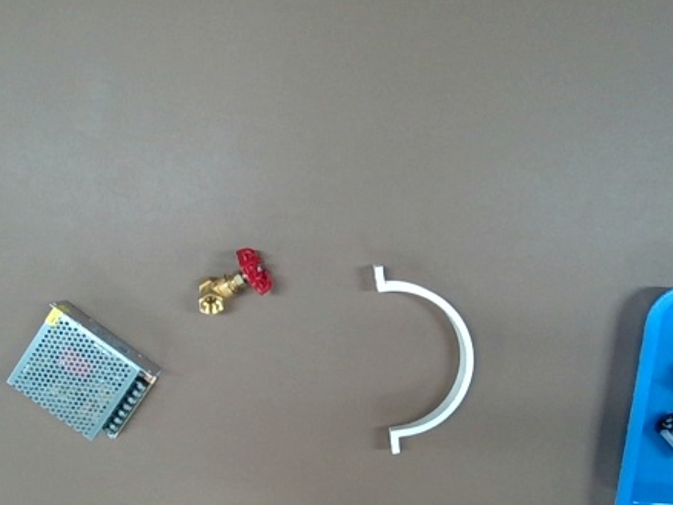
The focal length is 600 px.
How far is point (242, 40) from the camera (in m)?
0.589
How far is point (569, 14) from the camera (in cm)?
56.9
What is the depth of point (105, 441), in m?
0.669
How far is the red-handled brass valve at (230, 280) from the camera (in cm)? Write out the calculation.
Real size ~ 7.4 cm
Opposite edges: (199, 294), (264, 266)
Size in pixels = sqrt((264 - 199)**2 + (294 - 266)**2) = 71 px
Distance = focal length * real size / size in pixels = 600 * 7.4 / 71 = 62.5 cm
